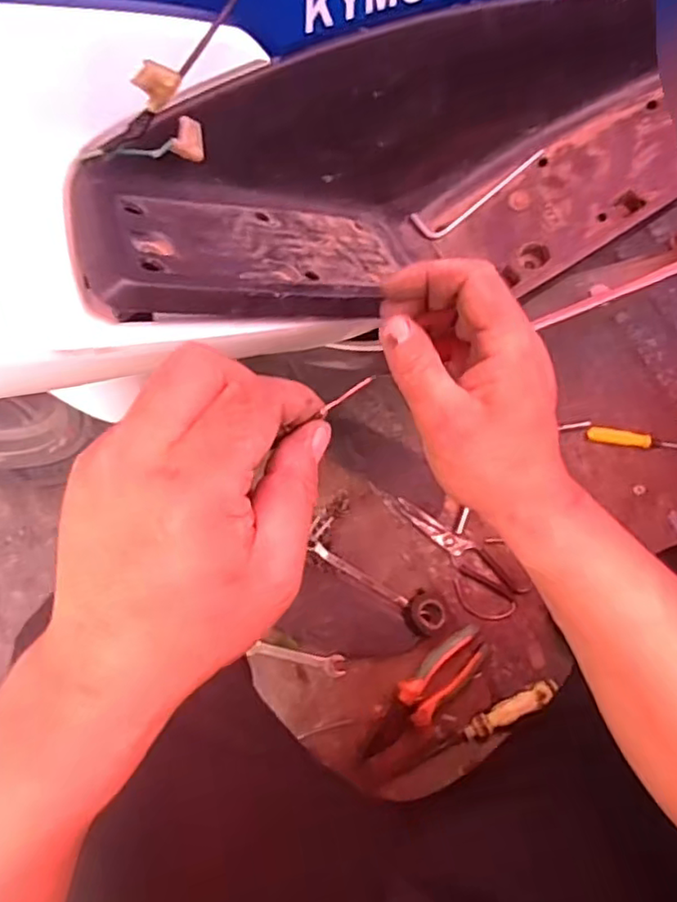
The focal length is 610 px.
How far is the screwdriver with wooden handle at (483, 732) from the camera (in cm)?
75.7
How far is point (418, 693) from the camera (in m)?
0.74
